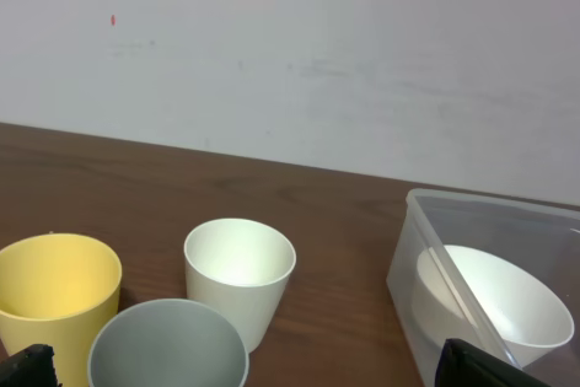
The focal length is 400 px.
[request] Taking horizontal pixel position as a number rising toward the right, does the grey cup at column 168, row 358 score lower than the yellow cup at column 52, row 277?
[reply] No
[request] If the picture were gradually cropped from its left side, which of the grey cup at column 168, row 358 or the yellow cup at column 52, row 277 would survive longer?
[reply] The grey cup
